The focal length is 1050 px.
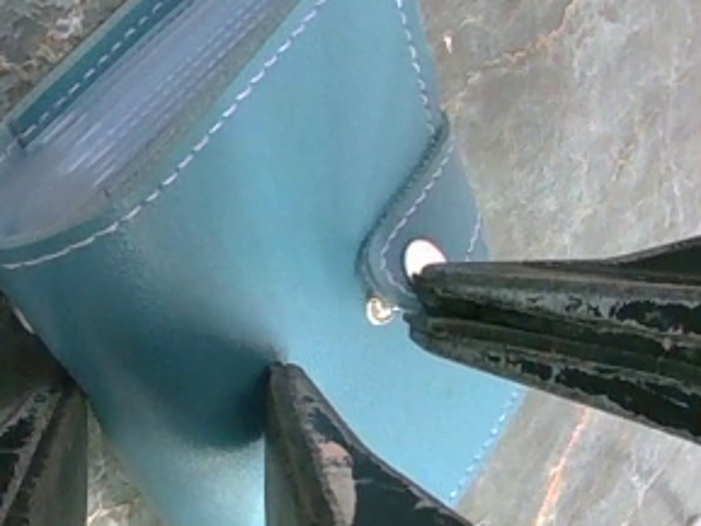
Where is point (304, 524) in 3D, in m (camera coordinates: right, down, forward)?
(-0.004, 0.023, 0.093)

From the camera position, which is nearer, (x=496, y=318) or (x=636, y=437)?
(x=496, y=318)

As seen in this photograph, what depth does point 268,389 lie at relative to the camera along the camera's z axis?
5.39 inches

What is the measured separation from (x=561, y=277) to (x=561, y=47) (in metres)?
0.126

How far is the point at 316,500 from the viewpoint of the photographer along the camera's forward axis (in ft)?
0.318

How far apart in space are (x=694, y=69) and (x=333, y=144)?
0.706 feet

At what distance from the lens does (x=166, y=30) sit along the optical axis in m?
0.142

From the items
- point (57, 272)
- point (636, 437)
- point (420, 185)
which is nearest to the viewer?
point (57, 272)

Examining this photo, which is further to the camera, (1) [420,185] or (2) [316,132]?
(1) [420,185]

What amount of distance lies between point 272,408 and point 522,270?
0.134ft

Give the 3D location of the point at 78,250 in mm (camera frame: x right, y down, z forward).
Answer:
(-31, -1, 116)

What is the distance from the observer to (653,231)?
1.087 ft

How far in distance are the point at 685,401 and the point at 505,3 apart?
122 mm

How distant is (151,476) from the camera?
0.145 m

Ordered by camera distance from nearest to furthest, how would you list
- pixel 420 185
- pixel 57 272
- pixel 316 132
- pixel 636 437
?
pixel 57 272 → pixel 316 132 → pixel 420 185 → pixel 636 437

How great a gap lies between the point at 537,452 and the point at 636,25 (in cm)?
11.7

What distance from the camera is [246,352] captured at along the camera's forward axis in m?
0.140

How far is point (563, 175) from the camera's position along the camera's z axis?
0.272m

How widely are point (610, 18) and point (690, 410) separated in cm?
16.4

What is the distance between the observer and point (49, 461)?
105 millimetres

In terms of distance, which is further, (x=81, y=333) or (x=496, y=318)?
(x=496, y=318)

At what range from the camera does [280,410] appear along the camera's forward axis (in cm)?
12.7

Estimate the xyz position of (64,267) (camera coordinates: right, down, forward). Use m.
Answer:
(-0.033, 0.001, 0.117)
